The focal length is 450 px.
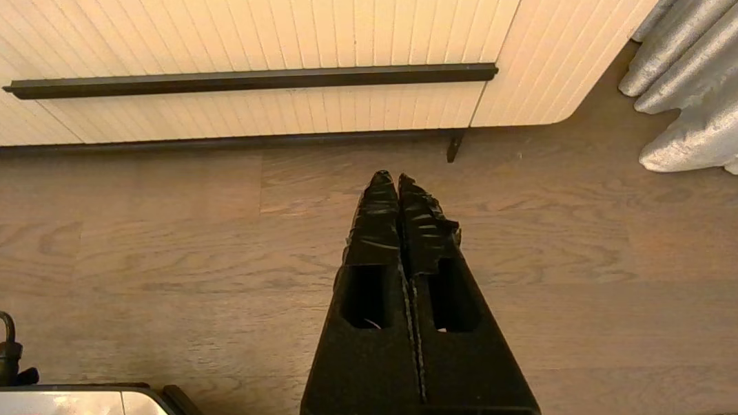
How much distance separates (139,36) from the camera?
47.7 centimetres

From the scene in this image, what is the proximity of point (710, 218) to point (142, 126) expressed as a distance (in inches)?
35.85

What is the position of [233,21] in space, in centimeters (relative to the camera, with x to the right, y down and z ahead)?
(-14.4, -19.6, 46.6)

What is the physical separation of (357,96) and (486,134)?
315 millimetres

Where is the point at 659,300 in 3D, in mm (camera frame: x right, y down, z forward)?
(447, 143, 690)

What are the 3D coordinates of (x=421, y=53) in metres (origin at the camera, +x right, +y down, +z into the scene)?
(0.061, -0.181, 0.526)

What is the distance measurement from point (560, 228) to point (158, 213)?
0.68m

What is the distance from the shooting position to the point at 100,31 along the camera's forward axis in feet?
1.52

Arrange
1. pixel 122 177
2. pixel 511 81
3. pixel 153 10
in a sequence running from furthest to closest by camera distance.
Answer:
pixel 122 177, pixel 511 81, pixel 153 10

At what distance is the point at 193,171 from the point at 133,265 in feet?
0.64

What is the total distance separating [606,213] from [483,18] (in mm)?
437

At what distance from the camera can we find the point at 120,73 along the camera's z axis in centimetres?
52.4

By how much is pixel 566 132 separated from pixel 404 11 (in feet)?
1.56

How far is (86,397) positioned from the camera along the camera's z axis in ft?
1.37

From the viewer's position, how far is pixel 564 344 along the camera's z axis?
666 millimetres

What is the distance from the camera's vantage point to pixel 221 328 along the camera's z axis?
682 mm

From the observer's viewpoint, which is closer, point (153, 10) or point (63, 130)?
point (153, 10)

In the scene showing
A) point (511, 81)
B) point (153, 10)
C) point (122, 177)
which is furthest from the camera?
point (122, 177)

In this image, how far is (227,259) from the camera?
0.73m

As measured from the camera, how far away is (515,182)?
774mm

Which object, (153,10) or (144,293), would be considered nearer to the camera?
(153,10)

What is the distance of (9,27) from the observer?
44.8 centimetres
